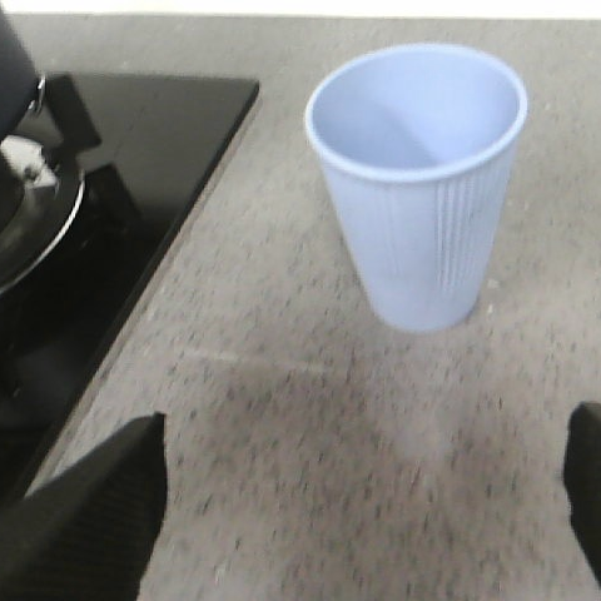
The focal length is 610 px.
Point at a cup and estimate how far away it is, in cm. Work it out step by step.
Pixel: (416, 124)
Opposite edges: (368, 299), (433, 44)
Size in pixels = sqrt((433 - 368)^2 + (299 - 44)^2) = 263 px
Physical size: about 11.5 cm
Depth = focal length * physical size / size in pixels = 610 * 11.5 / 263 = 26.7 cm
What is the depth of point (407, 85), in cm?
26.0
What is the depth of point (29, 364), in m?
0.296
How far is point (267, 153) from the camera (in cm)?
39.9
